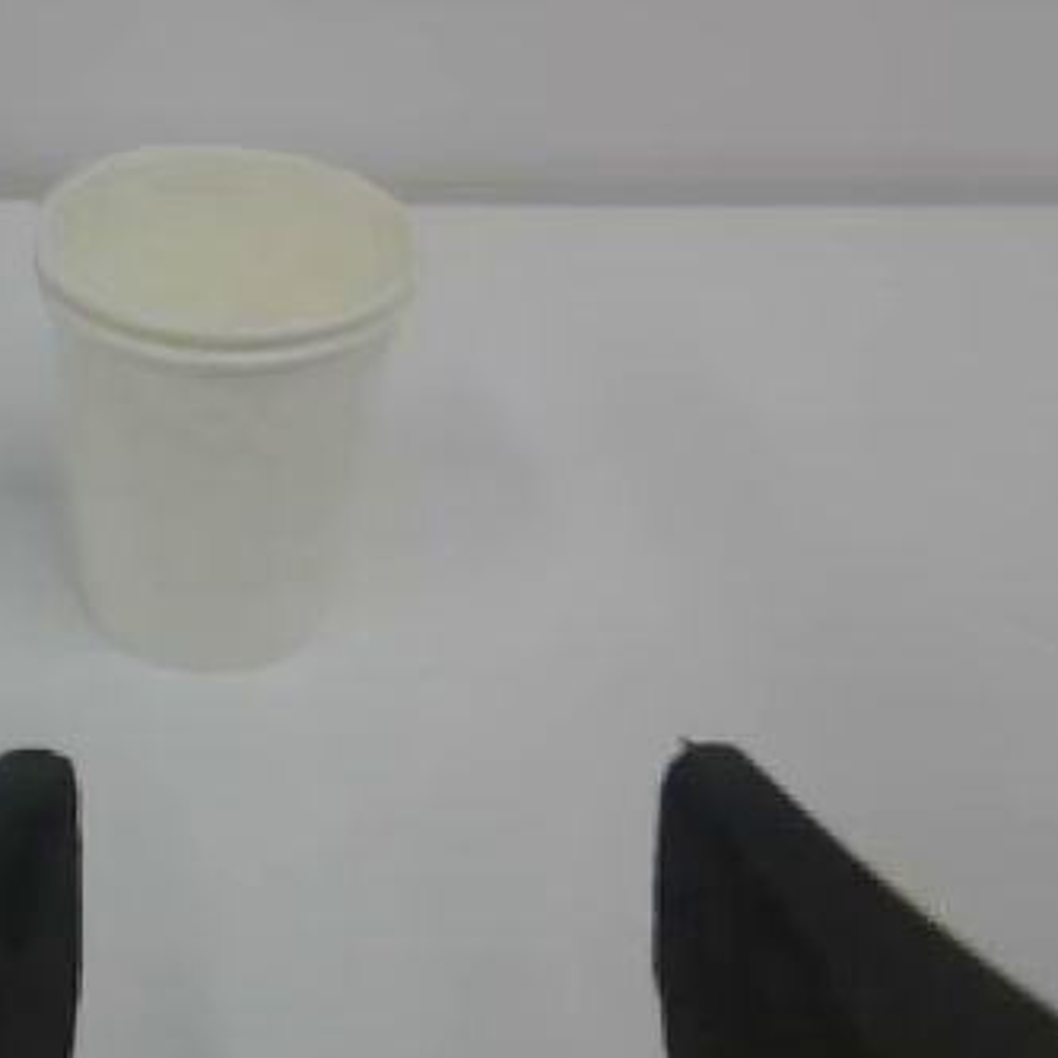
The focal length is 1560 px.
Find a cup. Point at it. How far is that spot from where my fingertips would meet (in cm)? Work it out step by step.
Where the fingertips would meet: pixel (372, 865), depth ≈ 12.0 cm
Cup: pixel (227, 284), depth ≈ 30.4 cm
Forward = object depth - fingertip depth = 30.4 - 12.0 = 18.4 cm
Right of the fingertips ≈ -2.5 cm
Down from the fingertips ≈ -6.5 cm
Straight-line distance = sqrt(forward^2 + right^2 + down^2) = sqrt(18.4^2 + (-2.5)^2 + (-6.5)^2) = 19.7 cm
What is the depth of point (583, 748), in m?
0.307
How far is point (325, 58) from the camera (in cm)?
47.0
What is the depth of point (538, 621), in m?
0.336
